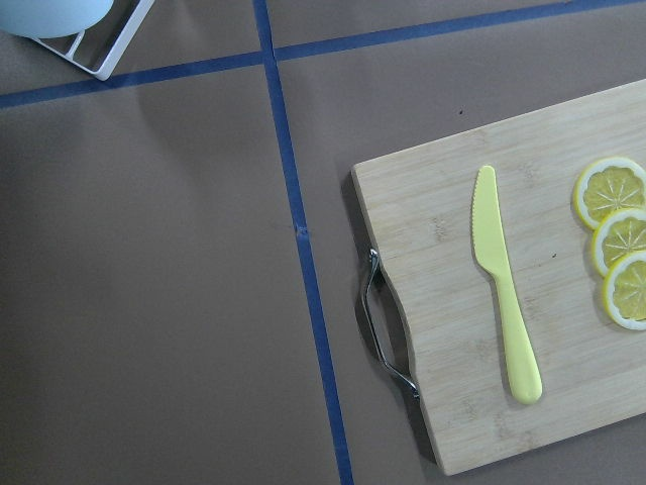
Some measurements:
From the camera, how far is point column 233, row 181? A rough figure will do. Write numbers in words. Thirty-five centimetres.
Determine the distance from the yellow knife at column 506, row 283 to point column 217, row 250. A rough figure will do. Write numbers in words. Twenty-one centimetres.
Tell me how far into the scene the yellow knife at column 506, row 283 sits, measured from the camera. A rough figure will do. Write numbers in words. Thirty-four centimetres.
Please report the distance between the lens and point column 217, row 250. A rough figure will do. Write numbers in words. Thirty-five centimetres.
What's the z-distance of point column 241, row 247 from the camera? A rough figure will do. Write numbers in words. Thirty-five centimetres.
